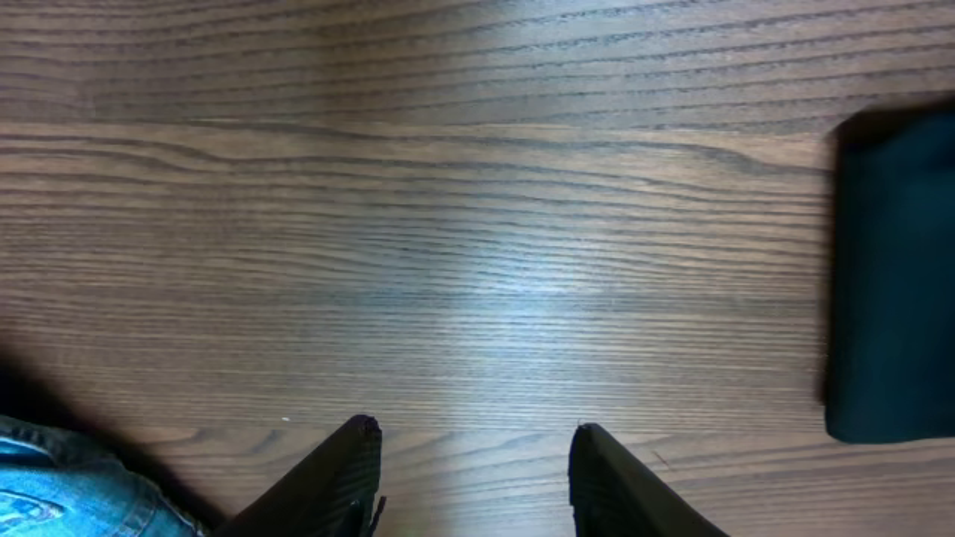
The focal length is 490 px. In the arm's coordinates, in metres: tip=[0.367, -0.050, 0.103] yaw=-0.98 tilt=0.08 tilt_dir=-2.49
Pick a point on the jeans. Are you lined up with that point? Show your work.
Jeans: at (75, 494)
Spot straight below the gripper: (476, 211)
Error right in the picture ≈ -0.189 m
Error up in the picture ≈ -0.130 m
Picture right, in the arm's axes = (cos(yaw), sin(yaw)) = (cos(-0.98), sin(-0.98)) = (0.557, -0.830)
Picture up, in the arm's axes = (-sin(yaw), cos(yaw)) = (0.830, 0.557)
Move = error right · picture right + error up · picture up = -0.189 · (0.557, -0.830) + (-0.130) · (0.830, 0.557) = (-0.213, 0.084) m
Goal = tip + move = (0.367, -0.050) + (-0.213, 0.084) = (0.154, 0.034) m
Distance to move = √((-0.213)² + 0.084²) = 0.229 m
Lined up (within 0.02 m)? 0.229 ≥ 0.02, so no
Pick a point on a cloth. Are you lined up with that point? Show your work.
Cloth: at (890, 382)
Spot straight below the gripper: (476, 211)
Error right in the picture ≈ 0.202 m
Error up in the picture ≈ -0.088 m
Picture right, in the arm's axes = (cos(yaw), sin(yaw)) = (cos(-0.98), sin(-0.98)) = (0.557, -0.830)
Picture up, in the arm's axes = (-sin(yaw), cos(yaw)) = (0.830, 0.557)
Move = error right · picture right + error up · picture up = 0.202 · (0.557, -0.830) + (-0.088) · (0.830, 0.557) = (0.039, -0.217) m
Goal = tip + move = (0.367, -0.050) + (0.039, -0.217) = (0.406, -0.267) m
Distance to move = √(0.039² + (-0.217)²) = 0.220 m
Lined up (within 0.02 m)? 0.220 ≥ 0.02, so no
